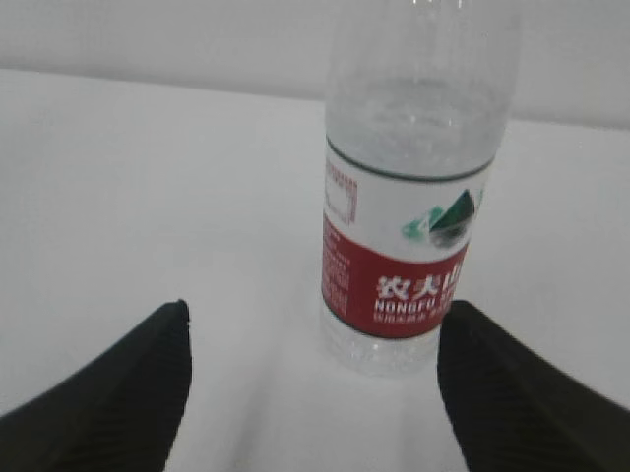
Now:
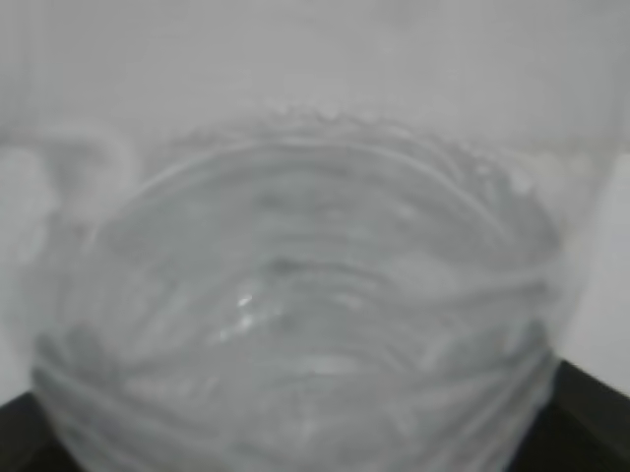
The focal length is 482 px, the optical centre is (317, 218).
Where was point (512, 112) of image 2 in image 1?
[539, 89]
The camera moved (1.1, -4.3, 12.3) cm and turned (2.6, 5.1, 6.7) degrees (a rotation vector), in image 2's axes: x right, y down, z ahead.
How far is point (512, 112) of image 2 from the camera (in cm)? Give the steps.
In image 1: (539, 89)
Lens distortion: small
With the camera's turn undone = (539, 89) rotated by (-2.6, -5.1, -6.7) degrees = (472, 95)
Parallax in x = 472 - 512 = -40 px
Pixels from centre = 472 - 317 = 155 px
Depth = (focal length × move right - pixels from centre × move ahead) / parallax = (482 × 1.1 - 155 × 12.3) / (-40) = (530.2 - 1906.5) / (-40) = -1376.3 / (-40) = 34.4 cm
